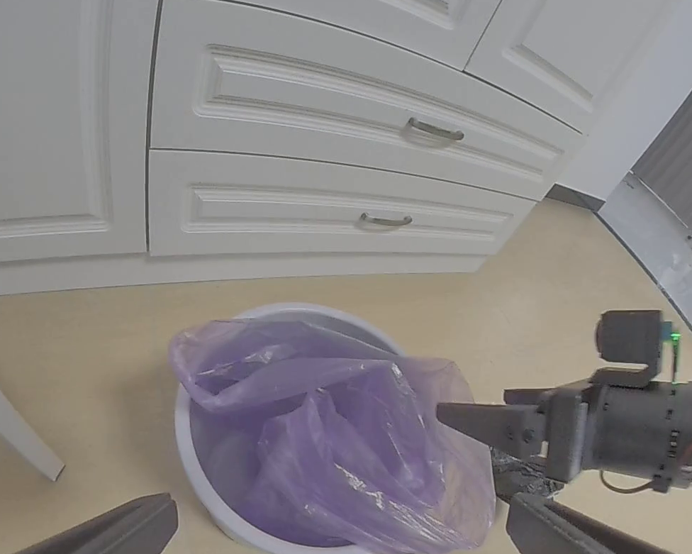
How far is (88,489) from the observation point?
0.34 meters

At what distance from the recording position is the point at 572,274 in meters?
1.27

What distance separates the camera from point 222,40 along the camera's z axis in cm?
35.8

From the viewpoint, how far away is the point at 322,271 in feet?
2.44

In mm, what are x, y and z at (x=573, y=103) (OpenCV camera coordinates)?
(426, -338, 605)

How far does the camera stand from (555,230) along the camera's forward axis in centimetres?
152.7

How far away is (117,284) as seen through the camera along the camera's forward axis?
1.829ft

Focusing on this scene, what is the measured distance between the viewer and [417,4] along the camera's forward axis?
1.310ft

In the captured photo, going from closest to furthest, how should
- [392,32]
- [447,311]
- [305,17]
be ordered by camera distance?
[305,17], [392,32], [447,311]

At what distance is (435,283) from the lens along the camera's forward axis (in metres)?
0.89

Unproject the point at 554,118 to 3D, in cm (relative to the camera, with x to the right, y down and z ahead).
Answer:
(39.0, -30.8, 62.1)

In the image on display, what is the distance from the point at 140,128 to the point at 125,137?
0.074 ft

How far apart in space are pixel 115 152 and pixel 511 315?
3.023 ft

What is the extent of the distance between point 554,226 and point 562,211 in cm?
32.9

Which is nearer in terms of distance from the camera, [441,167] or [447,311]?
[441,167]

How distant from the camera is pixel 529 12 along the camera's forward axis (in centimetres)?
44.3

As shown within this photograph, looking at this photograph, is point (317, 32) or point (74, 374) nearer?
point (317, 32)

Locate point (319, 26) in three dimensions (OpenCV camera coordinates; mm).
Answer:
(-29, -289, 384)

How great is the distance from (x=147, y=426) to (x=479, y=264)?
2.772 feet

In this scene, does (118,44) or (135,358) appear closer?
(118,44)

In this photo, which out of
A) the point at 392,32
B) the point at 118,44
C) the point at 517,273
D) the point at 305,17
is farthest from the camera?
the point at 517,273

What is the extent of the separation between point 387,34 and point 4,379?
2.258 feet

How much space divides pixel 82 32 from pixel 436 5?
40.3cm
